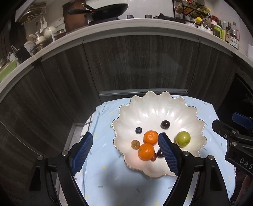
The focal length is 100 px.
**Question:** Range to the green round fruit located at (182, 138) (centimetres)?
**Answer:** Around 23.0 cm.

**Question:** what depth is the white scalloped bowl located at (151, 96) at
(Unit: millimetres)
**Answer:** Around 342 mm.

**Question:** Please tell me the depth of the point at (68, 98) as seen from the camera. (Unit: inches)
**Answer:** Around 24.9 in.

